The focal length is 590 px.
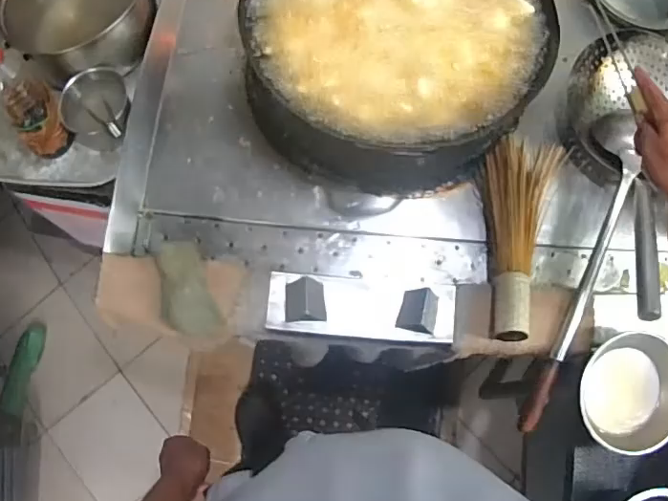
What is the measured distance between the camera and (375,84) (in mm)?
711

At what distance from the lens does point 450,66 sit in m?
0.717

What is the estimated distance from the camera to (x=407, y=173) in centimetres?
81.8

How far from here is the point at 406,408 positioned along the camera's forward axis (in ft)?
4.711

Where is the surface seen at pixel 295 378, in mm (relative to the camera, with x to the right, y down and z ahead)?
(-98, 322, 1456)

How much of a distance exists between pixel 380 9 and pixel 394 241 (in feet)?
1.103

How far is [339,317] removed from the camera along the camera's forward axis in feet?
2.569

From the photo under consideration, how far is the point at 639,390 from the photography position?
759mm

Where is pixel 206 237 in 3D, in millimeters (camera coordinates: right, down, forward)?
(-185, -16, 847)

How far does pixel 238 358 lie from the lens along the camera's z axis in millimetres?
1459

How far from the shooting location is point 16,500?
1.215 meters

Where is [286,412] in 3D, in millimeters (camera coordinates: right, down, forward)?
(-122, 413, 1449)

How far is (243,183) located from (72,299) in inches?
34.60

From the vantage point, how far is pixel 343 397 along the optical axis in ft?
4.751
